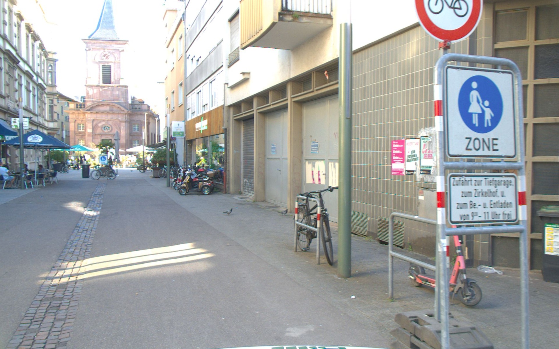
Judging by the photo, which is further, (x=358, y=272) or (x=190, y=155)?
(x=190, y=155)

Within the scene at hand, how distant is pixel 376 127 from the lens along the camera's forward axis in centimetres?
912

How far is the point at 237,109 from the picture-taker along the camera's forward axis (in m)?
20.2

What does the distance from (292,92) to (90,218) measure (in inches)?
265

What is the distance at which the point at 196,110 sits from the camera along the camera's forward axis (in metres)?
28.0

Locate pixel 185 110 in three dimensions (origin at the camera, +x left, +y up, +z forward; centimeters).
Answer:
(678, 399, 3226)

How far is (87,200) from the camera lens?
18.8 meters

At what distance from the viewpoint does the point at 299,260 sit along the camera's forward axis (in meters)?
7.35

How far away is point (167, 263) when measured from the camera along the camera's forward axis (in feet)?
23.9

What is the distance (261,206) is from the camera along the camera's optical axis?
15.6 metres

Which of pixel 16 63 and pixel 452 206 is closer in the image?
pixel 452 206

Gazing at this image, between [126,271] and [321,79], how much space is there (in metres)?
6.99

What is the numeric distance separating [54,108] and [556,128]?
180ft

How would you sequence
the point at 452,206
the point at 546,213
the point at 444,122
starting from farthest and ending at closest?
the point at 546,213 > the point at 452,206 > the point at 444,122

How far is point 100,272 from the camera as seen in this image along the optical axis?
674 centimetres

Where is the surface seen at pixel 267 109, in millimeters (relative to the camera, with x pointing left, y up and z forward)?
(553, 1995, 15863)

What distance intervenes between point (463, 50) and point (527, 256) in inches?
115

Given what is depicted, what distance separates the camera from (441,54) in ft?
24.0

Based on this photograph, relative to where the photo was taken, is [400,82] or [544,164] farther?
[400,82]

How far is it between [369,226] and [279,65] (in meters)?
6.59

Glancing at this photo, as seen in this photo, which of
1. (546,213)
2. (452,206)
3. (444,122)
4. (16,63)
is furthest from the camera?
(16,63)

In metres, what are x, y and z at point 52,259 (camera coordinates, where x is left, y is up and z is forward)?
(3.74, -1.36, 7.60)

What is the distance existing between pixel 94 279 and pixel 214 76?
17.9 metres
